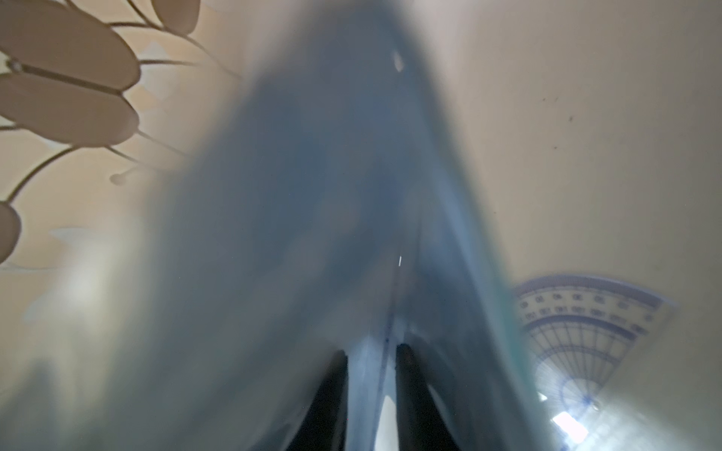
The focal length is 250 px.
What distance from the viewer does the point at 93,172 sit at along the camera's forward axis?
14.48 inches

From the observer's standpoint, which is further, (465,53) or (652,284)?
(465,53)

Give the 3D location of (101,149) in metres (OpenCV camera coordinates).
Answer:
(-0.383, -0.096, 0.363)

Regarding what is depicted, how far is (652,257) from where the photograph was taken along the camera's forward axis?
0.269 feet

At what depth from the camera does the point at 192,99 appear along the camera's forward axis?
406mm

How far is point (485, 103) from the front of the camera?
0.12 metres

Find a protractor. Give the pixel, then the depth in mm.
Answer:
(577, 332), 96 mm

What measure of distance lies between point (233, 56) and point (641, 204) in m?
0.52

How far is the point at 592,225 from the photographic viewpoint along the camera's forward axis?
0.304 feet

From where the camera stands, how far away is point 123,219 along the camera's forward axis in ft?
1.35

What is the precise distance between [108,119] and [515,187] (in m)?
0.51

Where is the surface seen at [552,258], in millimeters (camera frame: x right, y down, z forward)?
(74, 14, 101)

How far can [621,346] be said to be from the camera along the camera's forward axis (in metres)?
0.09

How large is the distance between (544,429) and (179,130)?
0.54 m

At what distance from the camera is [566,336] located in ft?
0.32

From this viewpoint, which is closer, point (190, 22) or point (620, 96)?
point (620, 96)

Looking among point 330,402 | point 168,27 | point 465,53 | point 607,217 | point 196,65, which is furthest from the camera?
point 196,65

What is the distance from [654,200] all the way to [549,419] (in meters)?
0.09
